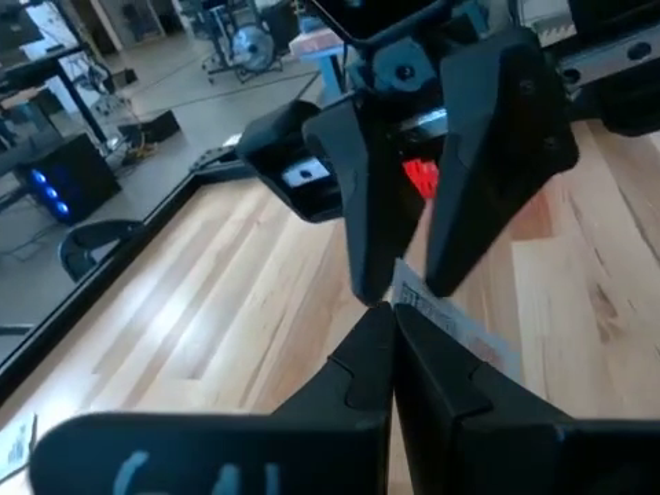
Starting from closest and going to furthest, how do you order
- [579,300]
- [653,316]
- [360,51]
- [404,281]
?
[404,281]
[360,51]
[653,316]
[579,300]

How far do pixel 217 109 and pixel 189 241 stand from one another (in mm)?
3944

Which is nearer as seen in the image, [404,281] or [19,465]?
[404,281]

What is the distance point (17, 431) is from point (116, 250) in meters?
0.22

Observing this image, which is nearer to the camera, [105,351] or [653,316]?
[653,316]

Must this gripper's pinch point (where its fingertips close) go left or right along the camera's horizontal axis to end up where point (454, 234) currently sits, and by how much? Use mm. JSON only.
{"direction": "right", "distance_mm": 18}

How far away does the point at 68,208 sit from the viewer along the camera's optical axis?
10.359 ft

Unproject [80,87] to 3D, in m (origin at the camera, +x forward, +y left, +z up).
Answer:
(3.854, 2.086, 1.344)

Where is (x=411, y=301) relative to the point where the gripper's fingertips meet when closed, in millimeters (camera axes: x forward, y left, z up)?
(8, -5, 6)

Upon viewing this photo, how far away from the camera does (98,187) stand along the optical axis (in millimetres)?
3333

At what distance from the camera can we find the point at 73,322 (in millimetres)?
449

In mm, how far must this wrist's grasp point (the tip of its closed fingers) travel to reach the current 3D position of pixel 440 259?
25

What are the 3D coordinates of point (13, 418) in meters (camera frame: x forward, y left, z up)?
(0.362, 0.249, -0.135)

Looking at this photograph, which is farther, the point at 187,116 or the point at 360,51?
the point at 187,116

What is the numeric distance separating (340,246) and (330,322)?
0.10 m

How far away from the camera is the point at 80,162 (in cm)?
321.4

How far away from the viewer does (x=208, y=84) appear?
14.415 feet

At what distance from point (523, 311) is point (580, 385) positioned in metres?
0.06

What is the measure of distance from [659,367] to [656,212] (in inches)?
5.83

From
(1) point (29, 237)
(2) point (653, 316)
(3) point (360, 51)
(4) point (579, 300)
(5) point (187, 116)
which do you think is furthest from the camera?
(5) point (187, 116)

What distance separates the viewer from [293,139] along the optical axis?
0.20 meters

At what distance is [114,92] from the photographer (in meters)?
4.08

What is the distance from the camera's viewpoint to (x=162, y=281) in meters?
0.47

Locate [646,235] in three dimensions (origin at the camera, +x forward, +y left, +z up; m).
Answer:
(0.300, -0.225, 0.008)

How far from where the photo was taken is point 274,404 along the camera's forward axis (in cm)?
28.9

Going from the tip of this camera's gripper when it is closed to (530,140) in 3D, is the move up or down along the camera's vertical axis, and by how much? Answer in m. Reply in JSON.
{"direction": "up", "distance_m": 0.057}

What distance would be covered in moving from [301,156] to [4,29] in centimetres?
416.6
